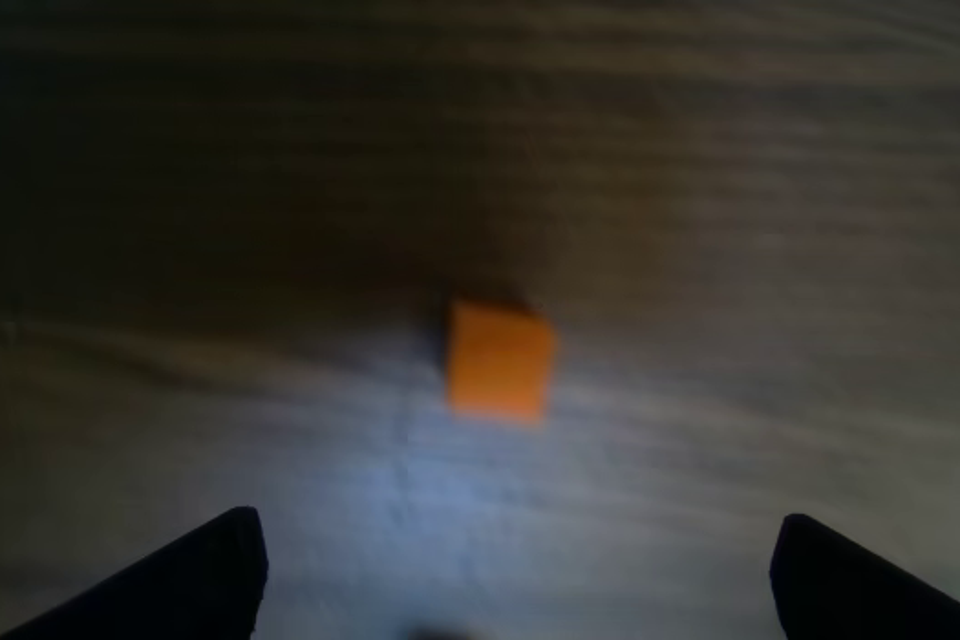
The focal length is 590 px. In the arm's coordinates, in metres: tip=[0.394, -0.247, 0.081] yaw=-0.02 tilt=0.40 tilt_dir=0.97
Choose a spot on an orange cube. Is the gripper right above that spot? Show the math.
Orange cube: pixel (498, 361)
Spot straight below the gripper: (468, 408)
Gap right in the image ≈ 0.007 m
Gap up in the image ≈ 0.019 m
Image right, in the arm's axes = (cos(yaw), sin(yaw)) = (cos(-0.02), sin(-0.02)) = (1.000, -0.020)
Image up, in the arm's axes = (-sin(yaw), cos(yaw)) = (0.020, 1.000)
Move = gap right × image right + gap up × image up = 0.007 × (1.000, -0.020) + 0.019 × (0.020, 1.000) = (0.007, 0.019) m
Target = tip + move = (0.394, -0.247) + (0.007, 0.019) = (0.401, -0.228) m
Length of the move = √(0.007² + 0.019²) = 0.02025 m
Lined up (within 0.02 m)? 0.02025 ≥ 0.02, so no
